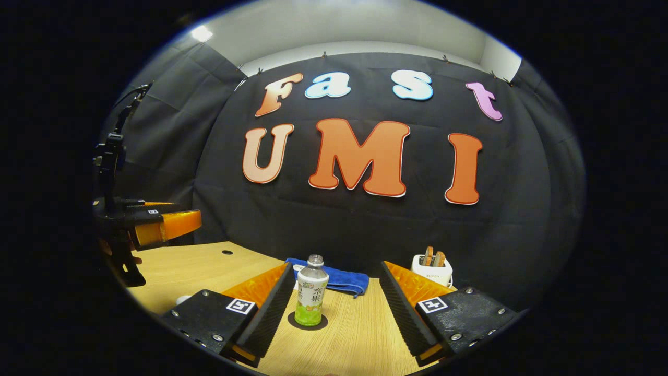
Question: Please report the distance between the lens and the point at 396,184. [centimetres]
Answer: Its depth is about 53.4 centimetres.

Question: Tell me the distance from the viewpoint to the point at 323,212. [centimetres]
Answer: Close to 60.0 centimetres.

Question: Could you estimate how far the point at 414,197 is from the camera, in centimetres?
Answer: Somewhere near 51.7 centimetres.

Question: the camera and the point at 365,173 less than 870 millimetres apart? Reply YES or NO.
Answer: YES

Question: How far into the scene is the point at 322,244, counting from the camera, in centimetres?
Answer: It's 59.5 centimetres away.

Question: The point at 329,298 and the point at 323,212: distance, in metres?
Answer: Close to 0.339 metres.

